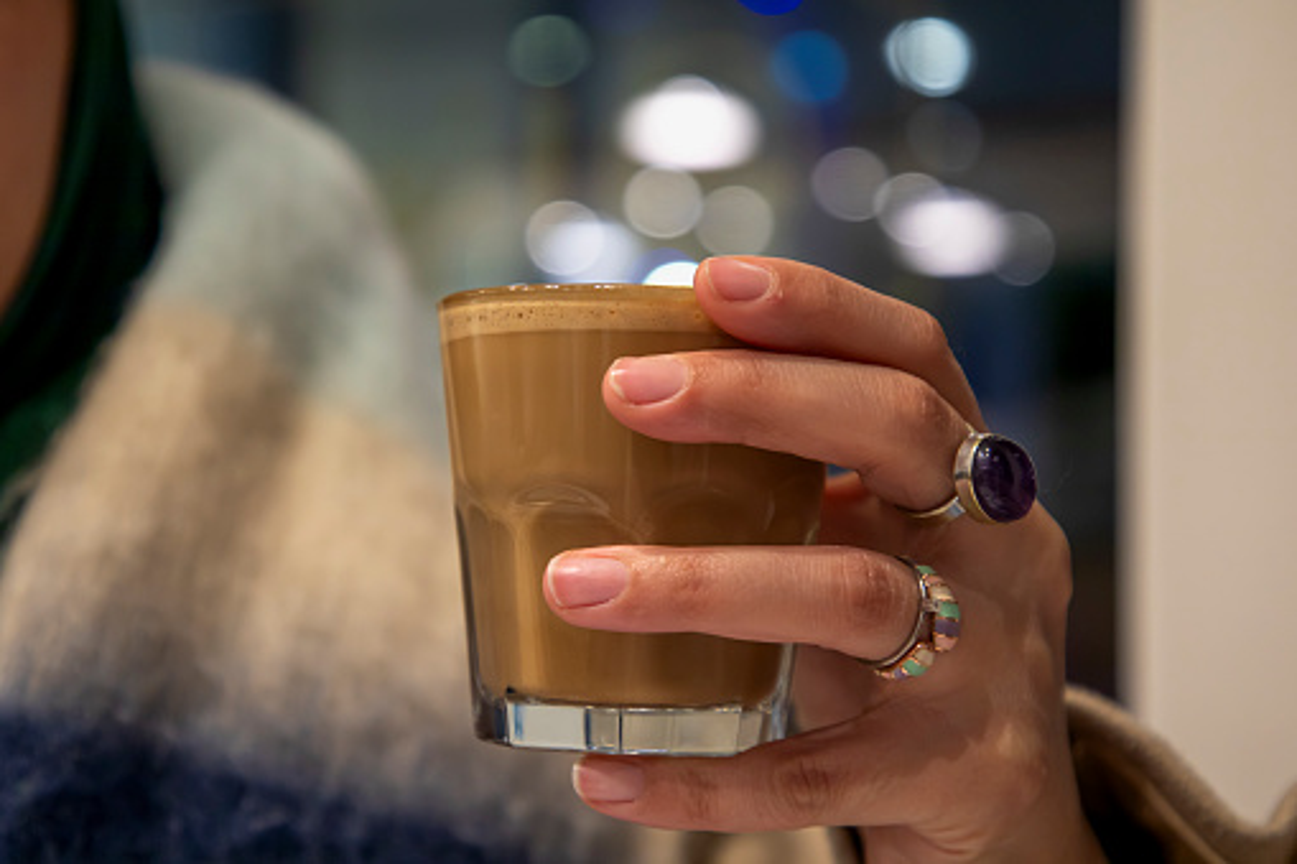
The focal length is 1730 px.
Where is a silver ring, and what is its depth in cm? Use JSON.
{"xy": [926, 628], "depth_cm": 33.0}
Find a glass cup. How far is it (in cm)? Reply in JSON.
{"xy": [602, 500], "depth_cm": 32.2}
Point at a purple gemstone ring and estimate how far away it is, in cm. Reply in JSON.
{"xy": [987, 482], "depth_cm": 32.3}
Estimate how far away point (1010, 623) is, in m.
0.355
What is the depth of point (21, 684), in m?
0.478
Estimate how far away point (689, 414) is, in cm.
30.7
